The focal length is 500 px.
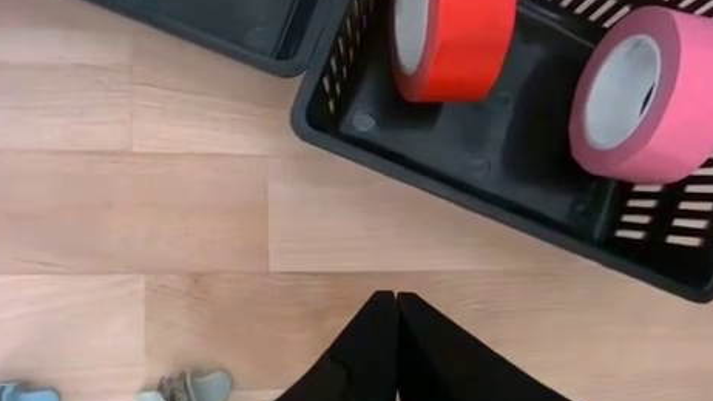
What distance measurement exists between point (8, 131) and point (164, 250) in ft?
0.238

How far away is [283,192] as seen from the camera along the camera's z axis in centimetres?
20.2

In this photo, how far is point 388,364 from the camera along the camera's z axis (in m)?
0.071

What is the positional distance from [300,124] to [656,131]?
0.383 ft

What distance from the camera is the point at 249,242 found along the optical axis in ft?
0.653

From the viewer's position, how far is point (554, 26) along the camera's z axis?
8.73 inches

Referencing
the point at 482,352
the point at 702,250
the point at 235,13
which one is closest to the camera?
the point at 482,352

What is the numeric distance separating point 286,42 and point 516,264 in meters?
0.133

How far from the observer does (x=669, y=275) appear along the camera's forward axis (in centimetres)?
18.2

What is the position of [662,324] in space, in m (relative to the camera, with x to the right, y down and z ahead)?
(0.140, 0.057, 0.225)

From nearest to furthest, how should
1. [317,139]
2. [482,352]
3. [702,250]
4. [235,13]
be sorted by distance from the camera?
[482,352] → [317,139] → [702,250] → [235,13]

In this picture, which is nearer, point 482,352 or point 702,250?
point 482,352

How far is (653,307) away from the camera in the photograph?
0.225 m

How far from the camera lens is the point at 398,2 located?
178mm

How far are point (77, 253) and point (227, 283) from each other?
0.058 meters

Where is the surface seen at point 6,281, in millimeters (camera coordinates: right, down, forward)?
(-132, 31, 185)

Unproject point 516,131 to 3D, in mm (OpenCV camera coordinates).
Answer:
(68, -29, 217)

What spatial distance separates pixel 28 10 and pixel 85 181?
0.068 meters

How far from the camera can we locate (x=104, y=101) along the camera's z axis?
19.4 cm

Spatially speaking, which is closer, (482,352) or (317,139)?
(482,352)

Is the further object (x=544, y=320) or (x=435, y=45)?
(x=544, y=320)

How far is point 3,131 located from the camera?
18.8cm

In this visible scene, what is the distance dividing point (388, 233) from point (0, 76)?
160 mm
